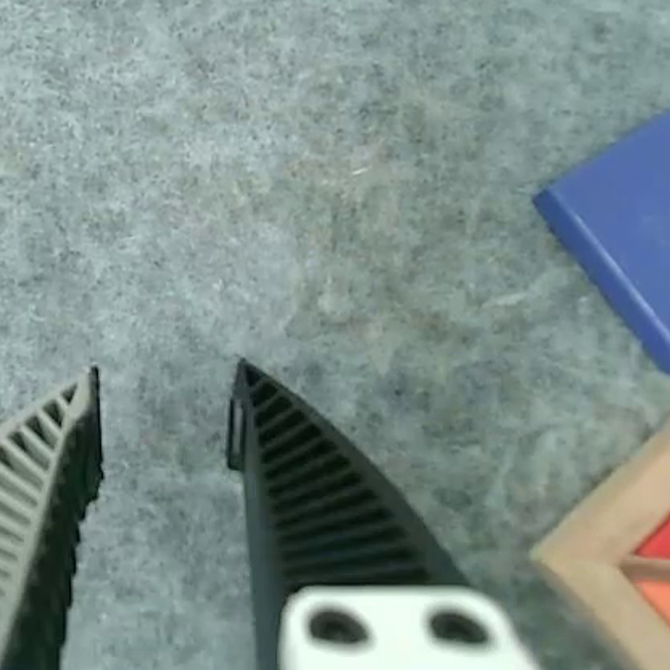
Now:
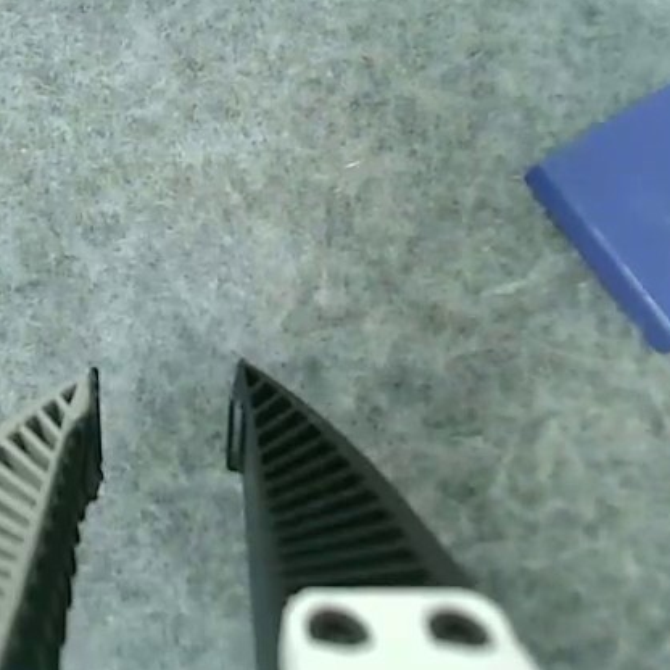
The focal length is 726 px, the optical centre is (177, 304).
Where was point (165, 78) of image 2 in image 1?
[175, 77]
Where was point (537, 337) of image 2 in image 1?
[536, 349]
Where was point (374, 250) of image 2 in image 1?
[378, 257]
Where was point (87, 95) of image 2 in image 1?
[97, 92]
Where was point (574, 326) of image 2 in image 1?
[573, 339]
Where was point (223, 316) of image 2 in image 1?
[226, 318]
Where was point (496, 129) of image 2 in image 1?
[503, 142]
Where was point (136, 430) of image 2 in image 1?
[136, 429]
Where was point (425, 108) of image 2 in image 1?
[433, 118]
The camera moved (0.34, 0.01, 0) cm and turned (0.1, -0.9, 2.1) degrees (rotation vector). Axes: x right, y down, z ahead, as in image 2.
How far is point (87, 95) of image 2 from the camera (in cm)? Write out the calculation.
In image 1: (97, 92)
Lens distortion: small
With the camera's turn undone = (97, 92) rotated by (-0.1, 0.9, -2.1) degrees = (101, 97)
Shift in x = 101 - 87 = 14 px
Pixels from centre = 101 - 177 = -76 px
Depth = (focal length · move right - pixels from centre · move ahead) / shift = (726 · 0.34 - (-76) · 0) / 14 = (246.84 - 0) / 14 = 246.84 / 14 = 17.6 cm
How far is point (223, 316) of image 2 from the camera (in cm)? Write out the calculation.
In image 1: (226, 318)
Lens distortion: small
With the camera's turn undone = (226, 318) rotated by (-0.1, 0.9, -2.1) degrees = (238, 317)
Shift in x = 238 - 223 = 15 px
Pixels from centre = 238 - 177 = 61 px
Depth = (focal length · move right - pixels from centre · move ahead) / shift = (726 · 0.34 - 61 · 0) / 15 = (246.84 - 0) / 15 = 246.84 / 15 = 16.5 cm
